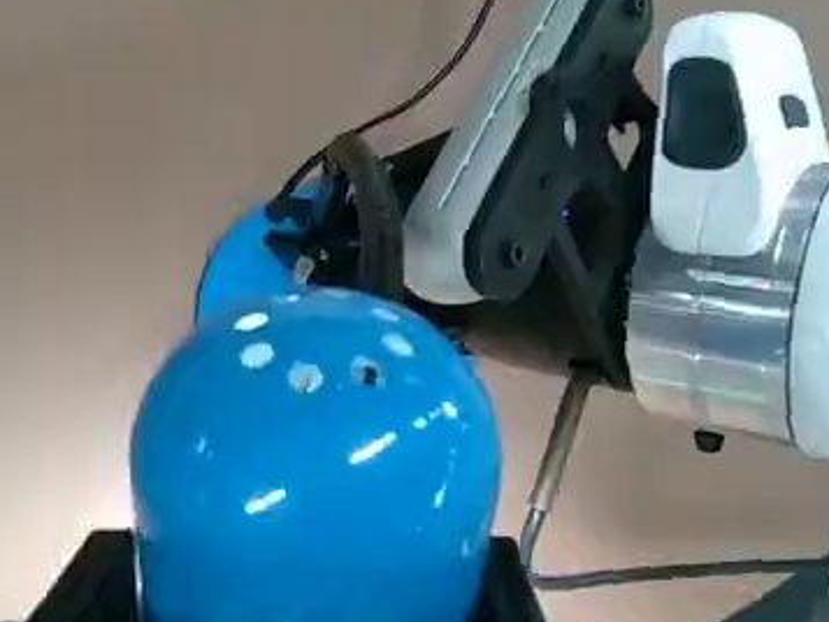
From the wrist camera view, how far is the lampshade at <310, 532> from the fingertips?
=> approx. 1.8 inches
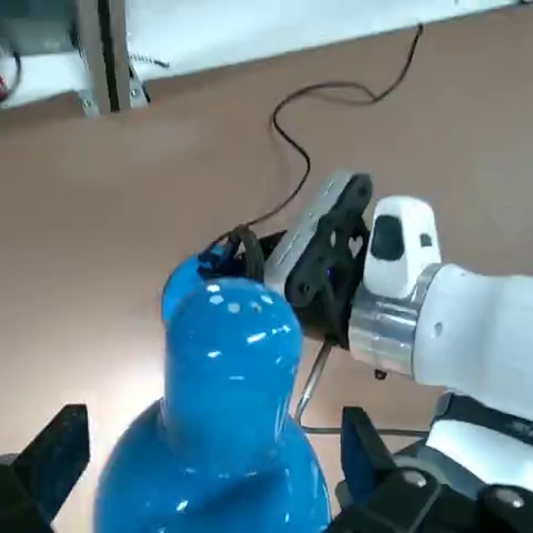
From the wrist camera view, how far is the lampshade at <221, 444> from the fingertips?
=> approx. 1.3 inches
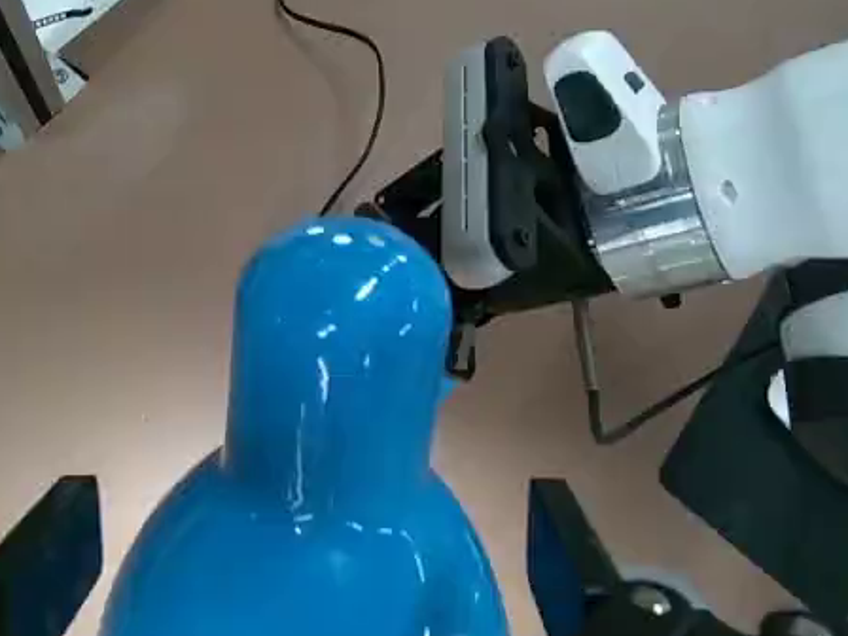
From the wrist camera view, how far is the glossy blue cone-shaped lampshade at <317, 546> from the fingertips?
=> approx. 0.8 inches
